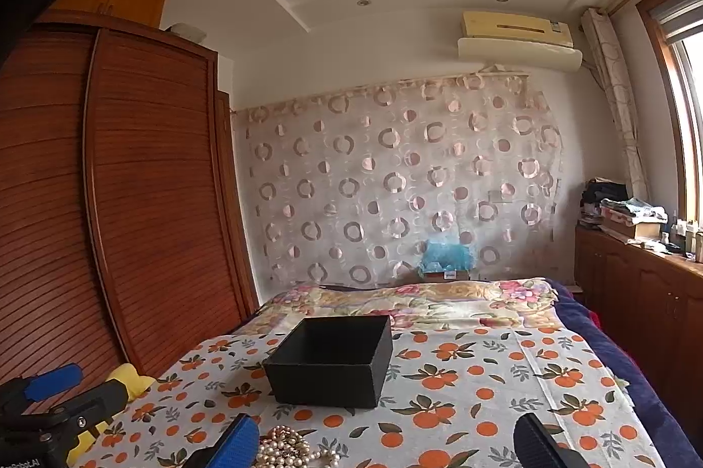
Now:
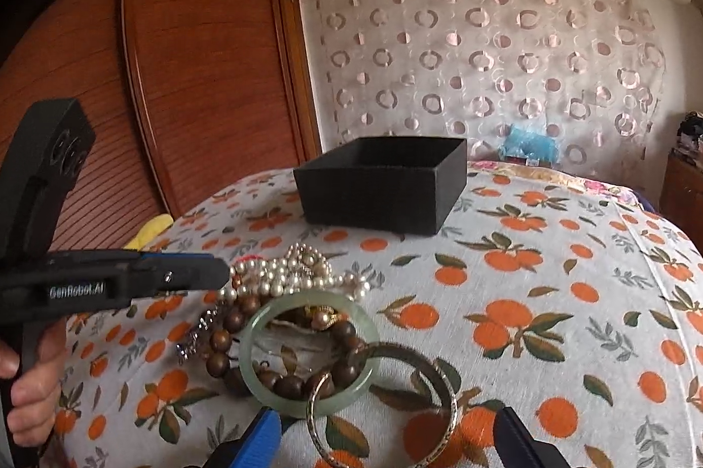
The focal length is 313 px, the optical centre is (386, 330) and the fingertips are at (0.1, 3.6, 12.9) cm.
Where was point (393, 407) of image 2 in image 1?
out of view
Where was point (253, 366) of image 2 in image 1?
out of view
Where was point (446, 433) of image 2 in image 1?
out of view
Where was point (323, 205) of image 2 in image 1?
[288, 391]
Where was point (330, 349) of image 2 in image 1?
out of view
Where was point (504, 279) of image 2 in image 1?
[429, 434]
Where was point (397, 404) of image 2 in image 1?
out of view
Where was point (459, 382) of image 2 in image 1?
out of view
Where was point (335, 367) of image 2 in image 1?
out of view
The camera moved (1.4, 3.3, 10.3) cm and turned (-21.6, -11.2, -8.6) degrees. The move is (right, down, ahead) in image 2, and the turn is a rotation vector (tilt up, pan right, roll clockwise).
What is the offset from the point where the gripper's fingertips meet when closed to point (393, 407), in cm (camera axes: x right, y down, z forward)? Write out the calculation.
Same point in image 1: out of view, so can't triangulate
Estimated depth: about 13.8 cm
Right of the camera = (x - centre x) * depth / focal length = (393 - 386) * 13.8 / 313 = 0.3 cm
Down from the camera = (y - centre y) * depth / focal length = (407 - 330) * 13.8 / 313 = 3.4 cm
From the fingertips = (right, down, depth) - fingertips = (0.3, 3.4, 13.8) - (0.1, 3.6, 12.9) = (0.2, -0.2, 0.9) cm
Is that point where the fingertips would close? maybe
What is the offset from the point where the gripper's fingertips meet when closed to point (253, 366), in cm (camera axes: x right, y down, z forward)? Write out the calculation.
Same point in image 1: out of view, so can't triangulate
Estimated depth: about 14.9 cm
Right of the camera: about -6.8 cm
Down from the camera: about 1.9 cm
From the fingertips = (right, down, depth) - fingertips = (-6.8, 1.9, 14.9) - (0.1, 3.6, 12.9) = (-6.9, -1.7, 2.0) cm
Is that point where the fingertips would close? no
